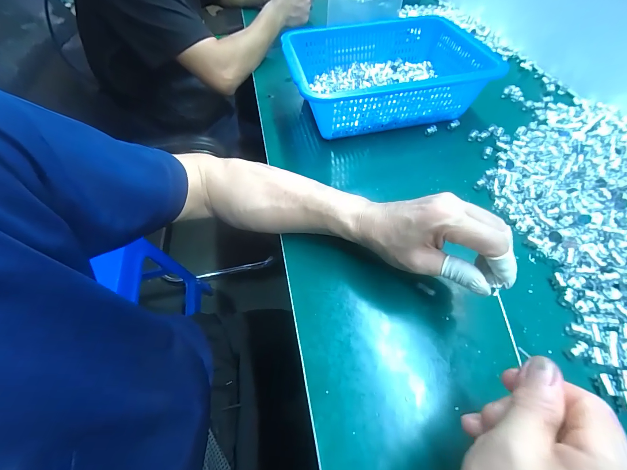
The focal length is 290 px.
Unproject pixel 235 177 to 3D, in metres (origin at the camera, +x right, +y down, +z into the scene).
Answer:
(-0.089, -0.066, 0.332)

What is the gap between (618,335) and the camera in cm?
26.7

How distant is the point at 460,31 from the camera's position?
1.564ft

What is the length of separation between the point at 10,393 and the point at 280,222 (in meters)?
0.233

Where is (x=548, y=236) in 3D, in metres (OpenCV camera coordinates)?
(0.272, 0.002, 0.330)

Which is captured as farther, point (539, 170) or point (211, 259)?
point (211, 259)

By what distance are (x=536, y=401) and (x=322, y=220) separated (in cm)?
21.5

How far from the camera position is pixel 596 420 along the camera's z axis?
0.153m

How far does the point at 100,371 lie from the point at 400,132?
478 millimetres

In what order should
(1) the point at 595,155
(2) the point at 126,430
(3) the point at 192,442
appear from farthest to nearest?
(1) the point at 595,155 → (3) the point at 192,442 → (2) the point at 126,430

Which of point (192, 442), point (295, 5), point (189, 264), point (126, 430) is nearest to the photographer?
point (126, 430)

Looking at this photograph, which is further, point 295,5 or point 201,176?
point 295,5

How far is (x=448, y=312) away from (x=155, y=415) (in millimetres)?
303

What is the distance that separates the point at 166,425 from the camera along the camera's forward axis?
0.969ft

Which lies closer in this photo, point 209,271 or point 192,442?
point 192,442

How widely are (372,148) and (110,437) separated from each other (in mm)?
454

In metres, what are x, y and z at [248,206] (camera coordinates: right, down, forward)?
(-0.073, -0.032, 0.328)

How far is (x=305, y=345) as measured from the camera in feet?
0.933

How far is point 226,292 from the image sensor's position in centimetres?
116.9

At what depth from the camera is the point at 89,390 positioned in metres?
0.224

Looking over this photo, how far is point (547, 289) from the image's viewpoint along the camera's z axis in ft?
1.002

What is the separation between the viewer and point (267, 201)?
322 mm

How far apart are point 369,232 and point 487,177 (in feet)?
0.779
